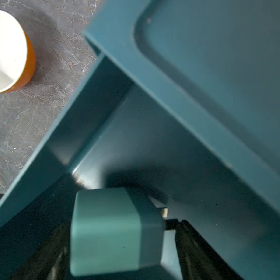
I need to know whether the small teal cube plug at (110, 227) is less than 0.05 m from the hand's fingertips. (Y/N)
Y

